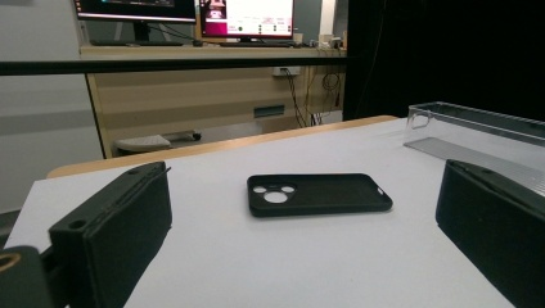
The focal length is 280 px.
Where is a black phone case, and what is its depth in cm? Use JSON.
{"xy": [318, 193], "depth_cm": 35.0}
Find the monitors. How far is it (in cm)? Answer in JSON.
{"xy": [248, 18], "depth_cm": 178.6}
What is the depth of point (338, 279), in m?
0.226
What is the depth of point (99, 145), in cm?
130.3
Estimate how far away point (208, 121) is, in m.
1.559
